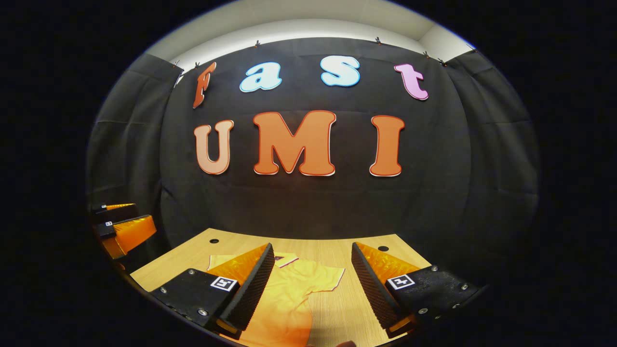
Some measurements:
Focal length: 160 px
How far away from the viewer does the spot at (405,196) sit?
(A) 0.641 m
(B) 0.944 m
A
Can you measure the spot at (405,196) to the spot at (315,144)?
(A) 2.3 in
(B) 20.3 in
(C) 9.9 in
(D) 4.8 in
B
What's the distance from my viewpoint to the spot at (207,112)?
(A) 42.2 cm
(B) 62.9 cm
B
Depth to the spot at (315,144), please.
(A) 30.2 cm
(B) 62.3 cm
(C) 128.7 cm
B
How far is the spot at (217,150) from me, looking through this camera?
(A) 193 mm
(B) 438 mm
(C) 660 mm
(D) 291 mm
C
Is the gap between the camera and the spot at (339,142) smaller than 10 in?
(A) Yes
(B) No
B
